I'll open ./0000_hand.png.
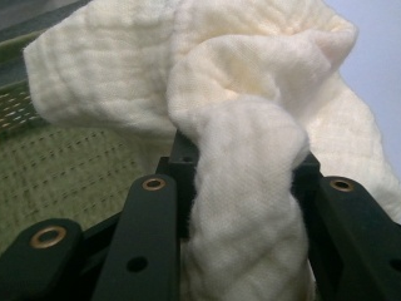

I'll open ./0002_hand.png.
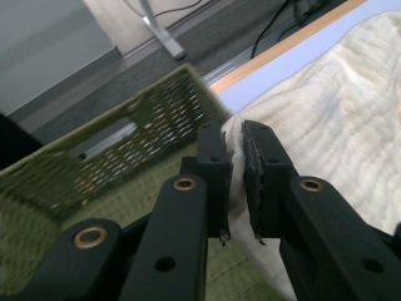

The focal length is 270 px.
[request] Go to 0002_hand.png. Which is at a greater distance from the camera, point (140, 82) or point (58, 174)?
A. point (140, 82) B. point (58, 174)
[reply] A
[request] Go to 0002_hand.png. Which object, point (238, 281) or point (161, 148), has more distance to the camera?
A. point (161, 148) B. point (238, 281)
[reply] A
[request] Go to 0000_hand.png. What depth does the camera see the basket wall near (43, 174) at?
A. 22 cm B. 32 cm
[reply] B
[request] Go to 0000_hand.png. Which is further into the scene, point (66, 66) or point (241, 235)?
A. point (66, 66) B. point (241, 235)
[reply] A
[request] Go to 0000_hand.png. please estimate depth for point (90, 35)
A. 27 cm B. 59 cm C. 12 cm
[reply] C
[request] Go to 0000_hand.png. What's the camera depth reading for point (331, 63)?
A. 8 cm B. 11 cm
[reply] B
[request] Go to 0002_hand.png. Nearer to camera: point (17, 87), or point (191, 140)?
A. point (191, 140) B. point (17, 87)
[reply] A
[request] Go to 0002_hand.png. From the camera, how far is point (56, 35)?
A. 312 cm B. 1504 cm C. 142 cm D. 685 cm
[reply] C
